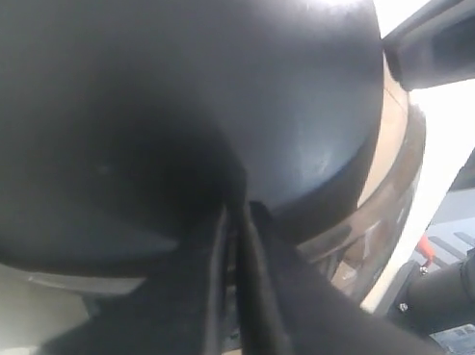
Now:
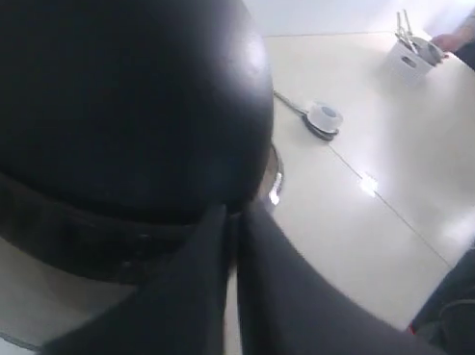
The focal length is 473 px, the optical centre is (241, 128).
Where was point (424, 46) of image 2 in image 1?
out of view
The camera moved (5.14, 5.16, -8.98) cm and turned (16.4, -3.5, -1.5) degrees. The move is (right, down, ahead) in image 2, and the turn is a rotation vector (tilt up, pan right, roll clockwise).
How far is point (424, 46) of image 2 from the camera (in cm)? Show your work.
Same point in image 1: out of view, so can't triangulate
Depth by eye: about 136.2 cm
